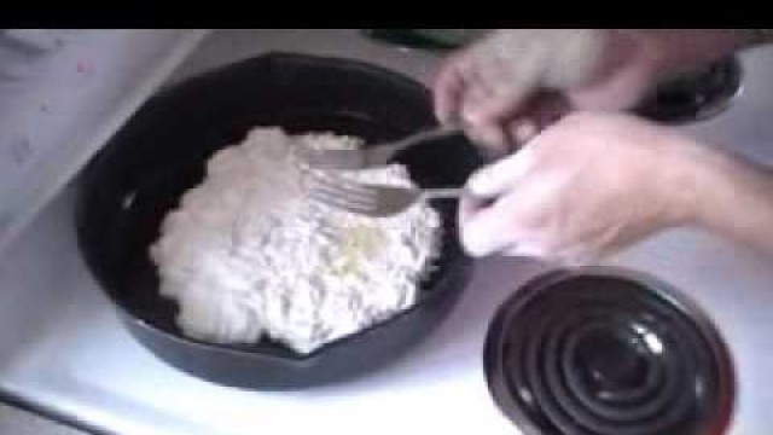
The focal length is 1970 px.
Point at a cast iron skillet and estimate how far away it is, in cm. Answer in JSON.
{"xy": [181, 162], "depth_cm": 139.7}
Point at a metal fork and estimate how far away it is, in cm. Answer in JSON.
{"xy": [372, 151], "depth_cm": 135.0}
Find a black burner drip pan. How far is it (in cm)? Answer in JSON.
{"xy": [695, 94], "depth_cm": 144.7}
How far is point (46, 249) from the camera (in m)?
1.336
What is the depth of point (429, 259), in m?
1.315
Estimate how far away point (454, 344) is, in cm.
131.7
